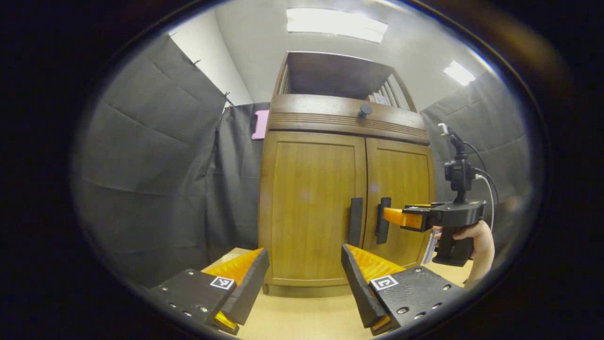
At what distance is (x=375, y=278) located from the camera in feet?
0.214

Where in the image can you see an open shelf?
(335, 75)

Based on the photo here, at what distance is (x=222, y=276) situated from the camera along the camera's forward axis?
6.9 centimetres

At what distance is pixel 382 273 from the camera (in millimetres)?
70

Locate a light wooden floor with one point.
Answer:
(306,316)

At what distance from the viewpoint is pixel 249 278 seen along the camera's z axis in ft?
0.245

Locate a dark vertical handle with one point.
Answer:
(356, 222)

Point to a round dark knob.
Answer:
(364,111)

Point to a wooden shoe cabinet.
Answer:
(347, 189)
